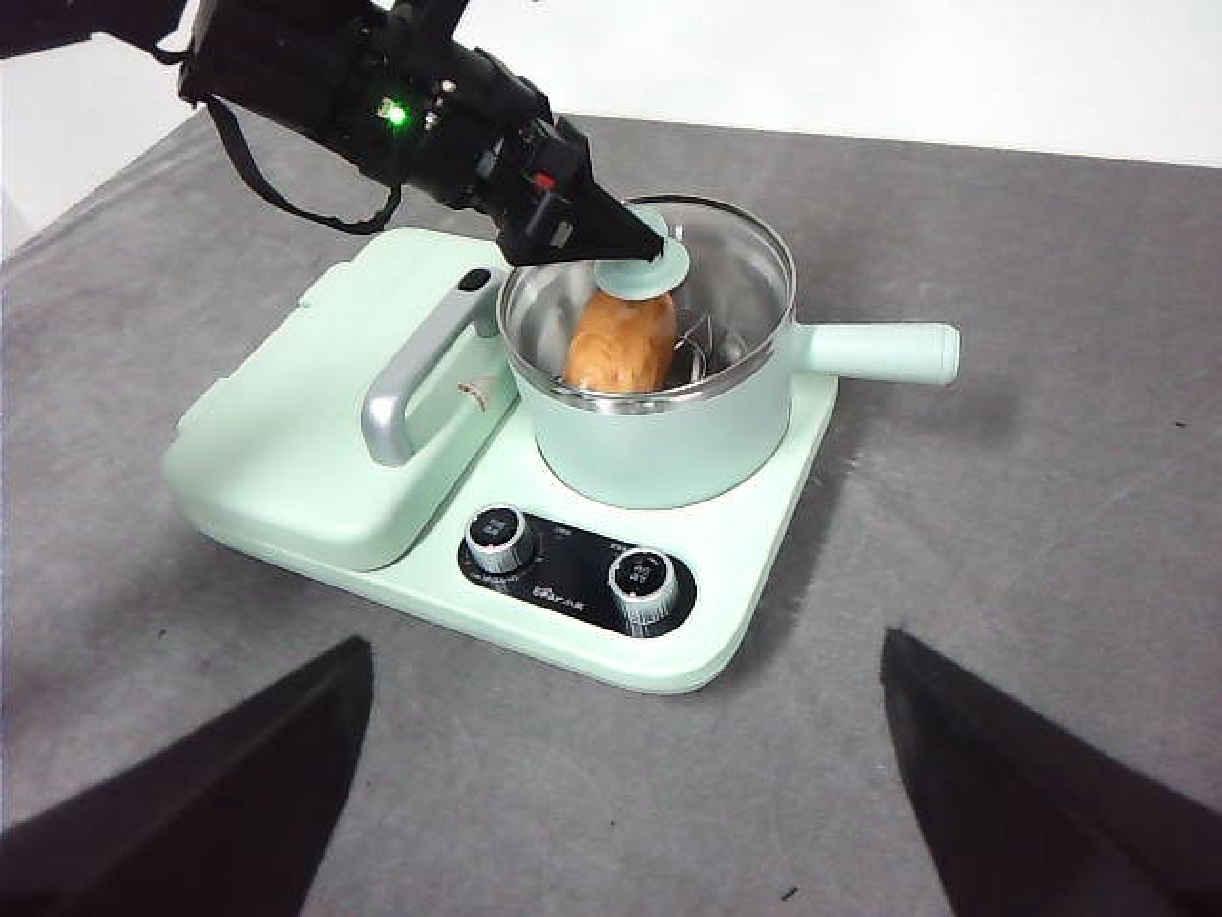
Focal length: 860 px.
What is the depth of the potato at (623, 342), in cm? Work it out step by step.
True size ≈ 5.6 cm
Edges: (571, 339), (672, 345)
Size in the image = √((672 − 571)² + (345 − 339)²) = 101 px
Distance from the camera = focal length × true size ÷ size in the image = 860 × 5.6 ÷ 101 = 47.7 cm
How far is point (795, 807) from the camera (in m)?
0.414
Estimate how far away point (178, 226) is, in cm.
85.5
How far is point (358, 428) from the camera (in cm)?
49.5
